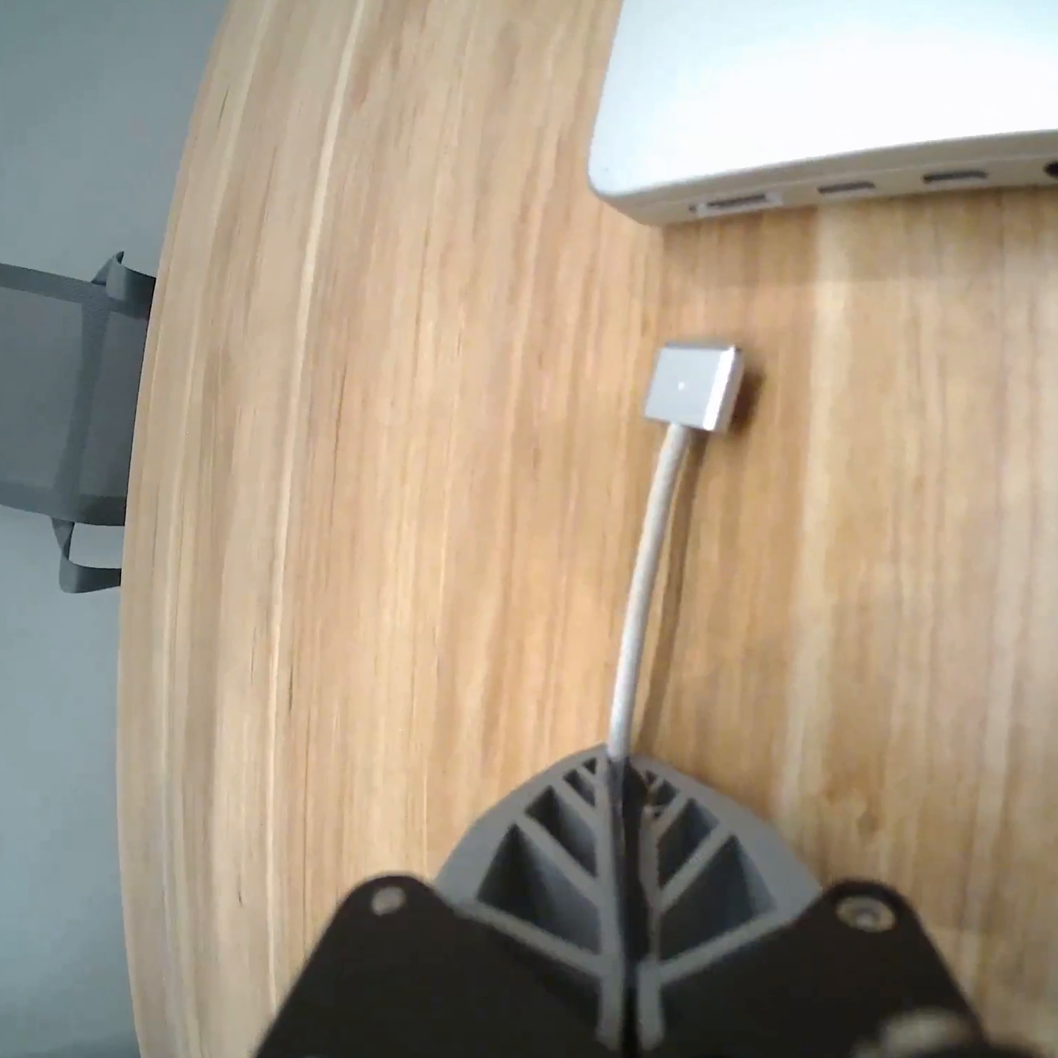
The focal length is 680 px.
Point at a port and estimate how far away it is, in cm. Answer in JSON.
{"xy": [735, 203], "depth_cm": 10.1}
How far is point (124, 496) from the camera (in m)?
1.294
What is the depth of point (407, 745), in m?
0.169
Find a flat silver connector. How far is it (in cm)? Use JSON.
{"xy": [698, 384], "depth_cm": 10.4}
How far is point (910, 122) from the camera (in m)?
0.074
